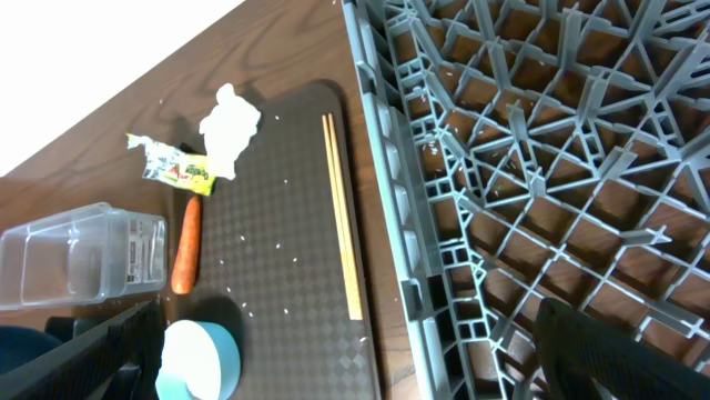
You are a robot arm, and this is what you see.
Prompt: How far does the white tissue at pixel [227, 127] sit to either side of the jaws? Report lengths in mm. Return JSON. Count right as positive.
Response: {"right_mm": -172}

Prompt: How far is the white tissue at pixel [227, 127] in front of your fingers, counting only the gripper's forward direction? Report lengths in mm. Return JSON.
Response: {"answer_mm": 413}

